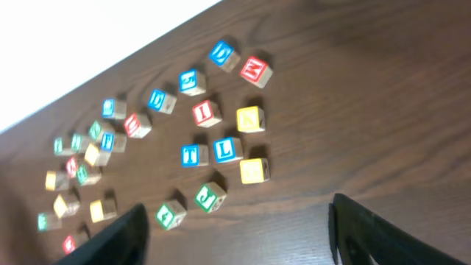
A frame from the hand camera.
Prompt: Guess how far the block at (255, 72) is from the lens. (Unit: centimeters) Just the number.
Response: 32.5

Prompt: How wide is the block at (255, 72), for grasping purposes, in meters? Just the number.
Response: 0.040

